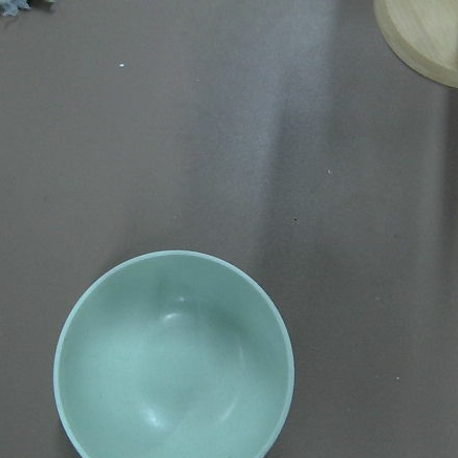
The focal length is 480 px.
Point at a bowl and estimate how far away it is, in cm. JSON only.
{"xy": [174, 367], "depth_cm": 32.2}
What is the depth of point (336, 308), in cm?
32.9
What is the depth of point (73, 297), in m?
0.342
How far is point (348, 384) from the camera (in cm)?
31.7
